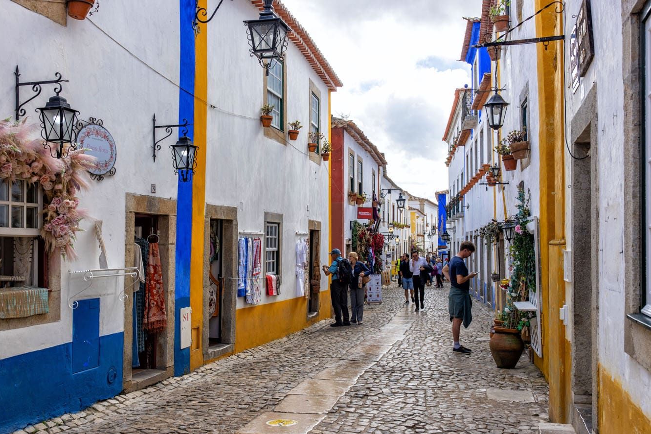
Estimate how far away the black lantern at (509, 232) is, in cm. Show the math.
Edge pixels: (510, 219), (509, 243)
True size ≈ 37.9 cm
Size in the image = sqrt((510 - 509)^2 + (243 - 219)^2) = 24 px
Focal length ≈ 650 px
Depth = focal length * true size / size in the image = 650 * 37.9 / 24 = 1026.5 cm
